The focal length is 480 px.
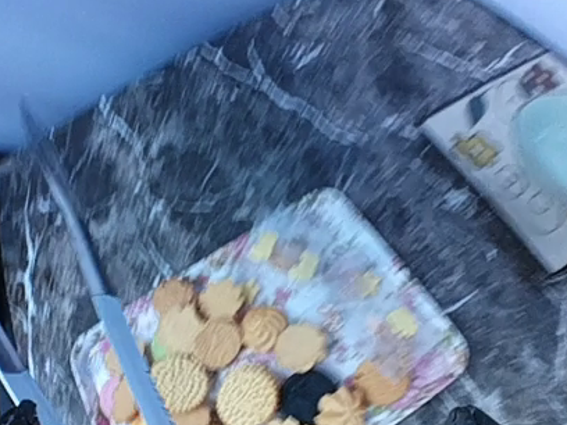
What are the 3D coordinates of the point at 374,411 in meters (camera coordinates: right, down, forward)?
(0.073, 0.154, 0.345)

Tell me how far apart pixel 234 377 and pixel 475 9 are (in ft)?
1.80

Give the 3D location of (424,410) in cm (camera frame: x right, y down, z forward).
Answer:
(11.2, 15.4, 34.1)

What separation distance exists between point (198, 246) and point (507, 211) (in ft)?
0.97

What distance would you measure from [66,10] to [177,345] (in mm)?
456

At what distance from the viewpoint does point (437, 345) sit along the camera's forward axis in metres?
0.35

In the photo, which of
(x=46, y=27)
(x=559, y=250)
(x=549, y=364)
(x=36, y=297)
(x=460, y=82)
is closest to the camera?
(x=549, y=364)

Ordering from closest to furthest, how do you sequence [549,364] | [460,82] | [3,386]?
[549,364]
[3,386]
[460,82]

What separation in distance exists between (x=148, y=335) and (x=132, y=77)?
0.42 m

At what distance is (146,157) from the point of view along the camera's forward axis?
539 mm

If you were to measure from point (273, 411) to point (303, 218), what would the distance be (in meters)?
0.18

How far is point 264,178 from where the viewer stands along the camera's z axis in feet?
1.60

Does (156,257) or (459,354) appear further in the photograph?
(156,257)

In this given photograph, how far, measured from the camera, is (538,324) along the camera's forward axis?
0.36 m

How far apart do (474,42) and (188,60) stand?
0.38 metres

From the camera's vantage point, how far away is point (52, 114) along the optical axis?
0.64 metres

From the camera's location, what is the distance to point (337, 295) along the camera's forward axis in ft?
1.32

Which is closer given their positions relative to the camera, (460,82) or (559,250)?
(559,250)

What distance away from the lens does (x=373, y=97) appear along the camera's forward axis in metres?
0.52

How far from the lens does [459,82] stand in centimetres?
51.0

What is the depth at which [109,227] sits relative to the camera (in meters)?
0.49

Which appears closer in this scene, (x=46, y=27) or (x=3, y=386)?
(x=3, y=386)

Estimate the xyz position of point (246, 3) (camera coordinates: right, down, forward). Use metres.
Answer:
(-0.052, -0.317, 0.674)
